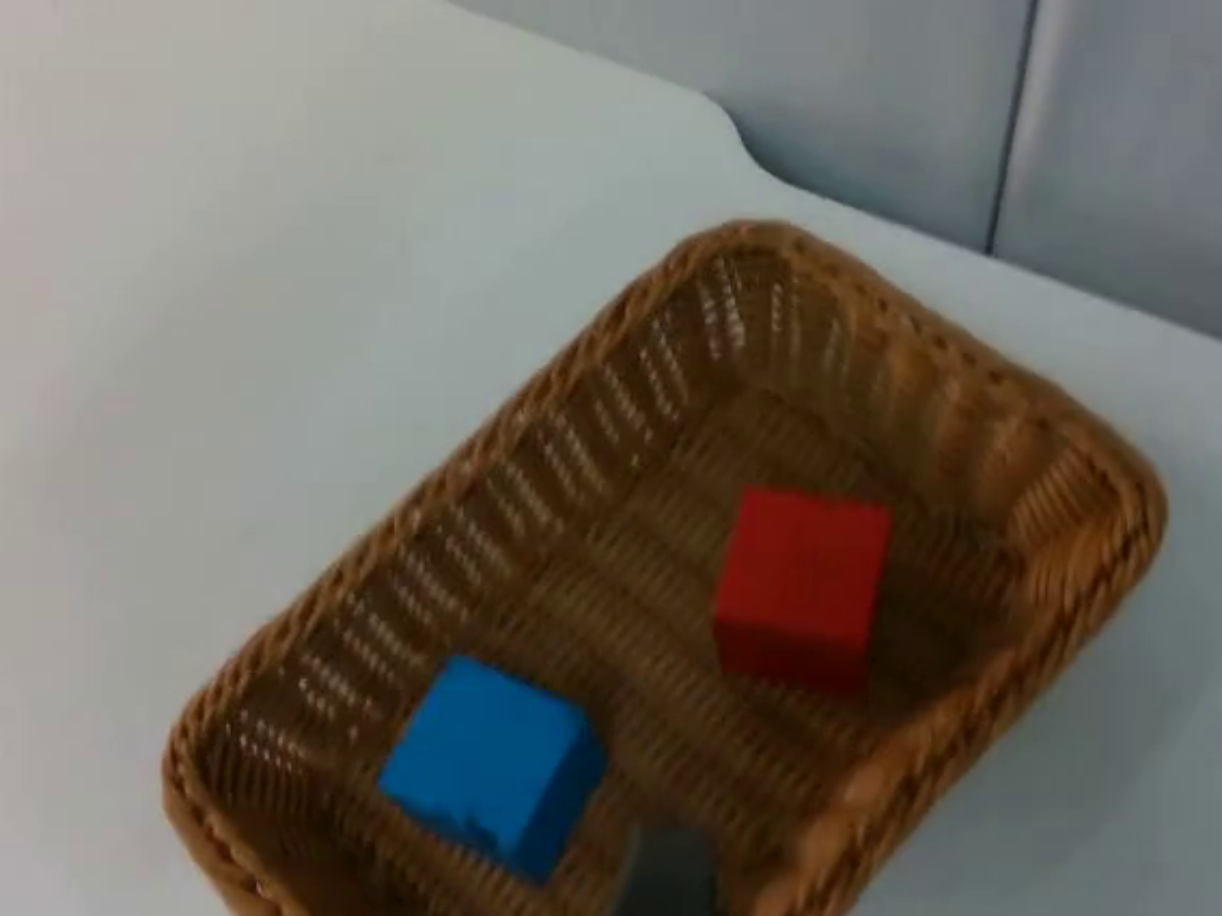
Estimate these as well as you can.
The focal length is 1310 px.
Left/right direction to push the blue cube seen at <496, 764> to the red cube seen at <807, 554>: right.
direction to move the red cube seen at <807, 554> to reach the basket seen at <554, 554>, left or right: left
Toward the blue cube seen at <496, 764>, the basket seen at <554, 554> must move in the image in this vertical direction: down.
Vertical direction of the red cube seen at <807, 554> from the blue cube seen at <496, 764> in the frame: up
